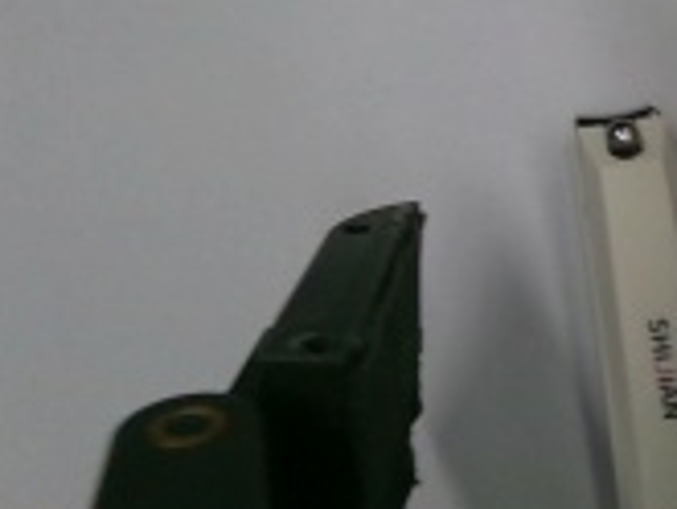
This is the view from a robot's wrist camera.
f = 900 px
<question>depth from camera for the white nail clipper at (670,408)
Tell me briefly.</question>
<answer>10.0cm, roughly.</answer>
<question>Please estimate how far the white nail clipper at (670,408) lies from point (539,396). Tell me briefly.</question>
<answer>approx 2.0cm</answer>
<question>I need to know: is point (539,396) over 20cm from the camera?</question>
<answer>no</answer>
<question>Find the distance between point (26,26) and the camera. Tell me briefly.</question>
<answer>Somewhere near 15.0cm.</answer>
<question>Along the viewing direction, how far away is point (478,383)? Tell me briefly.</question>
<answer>Approximately 11.7cm.</answer>
